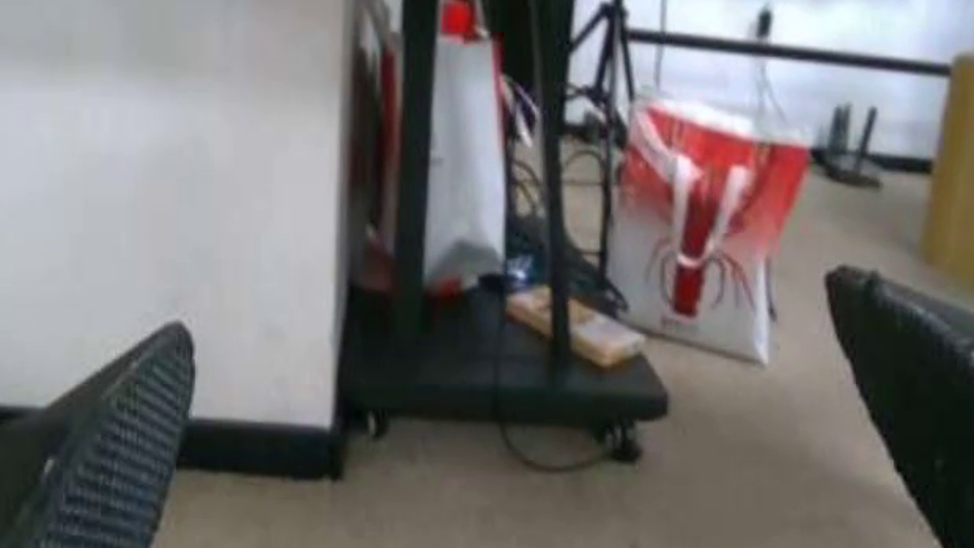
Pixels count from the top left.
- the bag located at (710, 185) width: 26 cm
